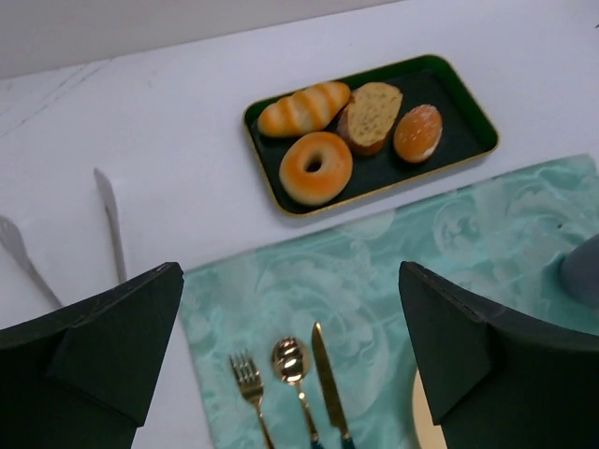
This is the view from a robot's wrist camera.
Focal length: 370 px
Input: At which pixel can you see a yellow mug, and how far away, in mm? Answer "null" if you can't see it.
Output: null
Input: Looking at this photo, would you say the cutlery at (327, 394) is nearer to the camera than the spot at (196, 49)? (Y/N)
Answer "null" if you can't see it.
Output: Y
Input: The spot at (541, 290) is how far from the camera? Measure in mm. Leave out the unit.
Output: 421
